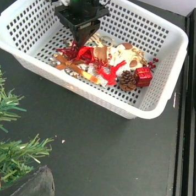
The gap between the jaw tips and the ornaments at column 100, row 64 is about forty-three centimetres.
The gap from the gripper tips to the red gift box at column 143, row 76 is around forty-one centimetres.
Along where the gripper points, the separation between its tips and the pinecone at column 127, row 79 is thirty-nine centimetres.
